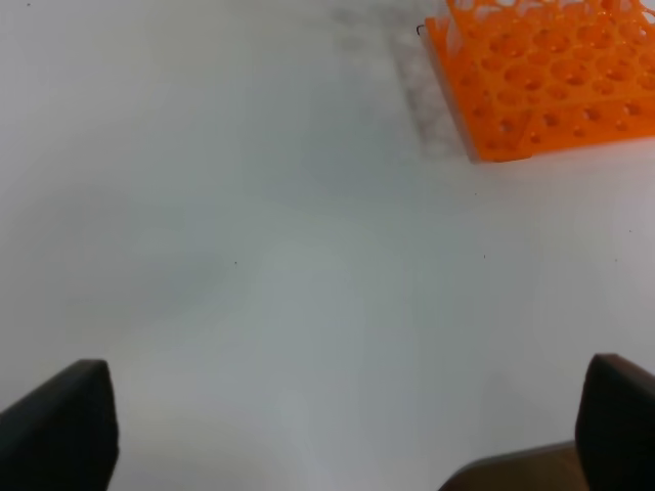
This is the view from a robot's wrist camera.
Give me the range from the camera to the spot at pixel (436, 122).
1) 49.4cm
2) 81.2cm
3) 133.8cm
1) 49.4cm
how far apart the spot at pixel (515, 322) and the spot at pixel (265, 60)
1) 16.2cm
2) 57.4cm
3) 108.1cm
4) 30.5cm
4) 30.5cm
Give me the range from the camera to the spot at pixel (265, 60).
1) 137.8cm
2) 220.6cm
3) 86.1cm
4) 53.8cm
4) 53.8cm
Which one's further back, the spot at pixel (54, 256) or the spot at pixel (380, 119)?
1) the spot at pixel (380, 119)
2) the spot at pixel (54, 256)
1) the spot at pixel (380, 119)
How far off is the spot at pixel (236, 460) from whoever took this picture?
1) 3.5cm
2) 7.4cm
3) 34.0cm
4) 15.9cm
3) 34.0cm
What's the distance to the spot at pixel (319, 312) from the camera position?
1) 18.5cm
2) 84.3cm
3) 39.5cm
3) 39.5cm
